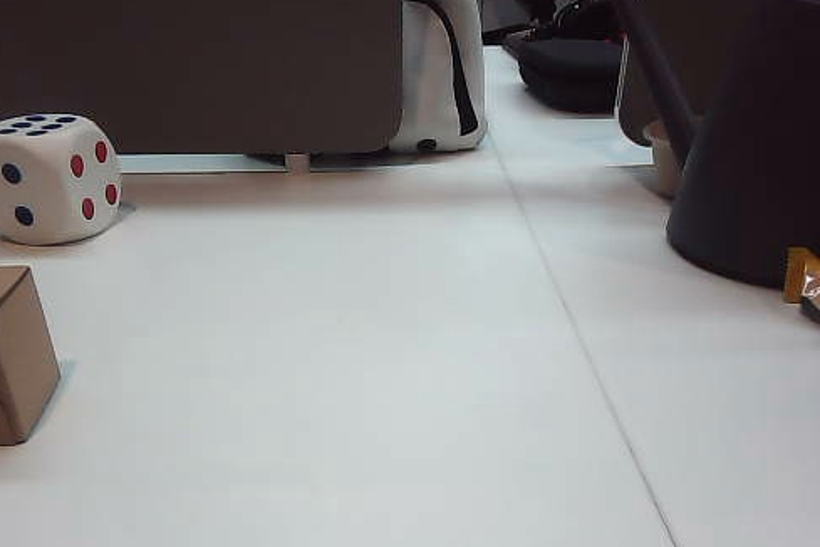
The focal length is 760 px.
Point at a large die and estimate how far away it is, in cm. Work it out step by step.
Position in the image: (44, 177)
Endpoints: (46, 114), (46, 245)
Apparent span = 245 − 114 = 131 px
Actual span ≈ 10.0 cm
Depth = focal length × actual span / apparent span = 760 × 10.0 / 131 = 58.0 cm
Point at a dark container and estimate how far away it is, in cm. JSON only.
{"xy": [794, 133], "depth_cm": 45.6}
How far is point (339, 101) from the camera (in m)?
0.691
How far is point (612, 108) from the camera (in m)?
0.887
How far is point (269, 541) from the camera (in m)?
0.310
